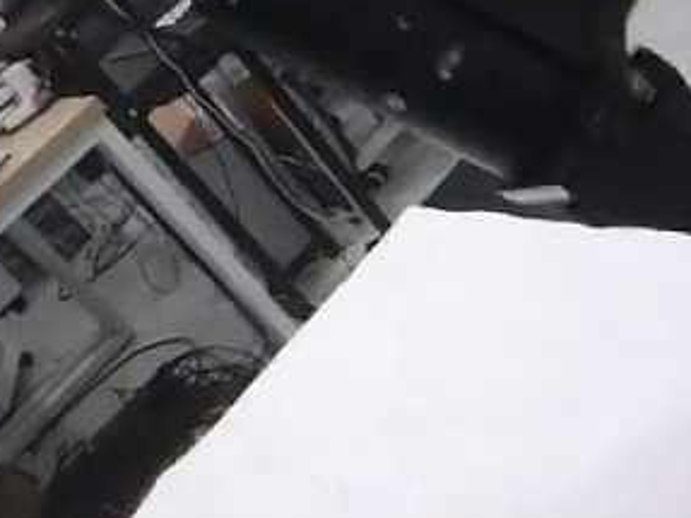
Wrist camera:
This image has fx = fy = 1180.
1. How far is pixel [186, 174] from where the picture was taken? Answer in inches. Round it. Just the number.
89
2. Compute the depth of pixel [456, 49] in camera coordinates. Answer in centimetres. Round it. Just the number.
33
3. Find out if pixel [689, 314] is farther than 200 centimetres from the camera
no
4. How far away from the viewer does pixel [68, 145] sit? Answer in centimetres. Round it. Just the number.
190
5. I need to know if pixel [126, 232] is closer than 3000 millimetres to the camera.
no
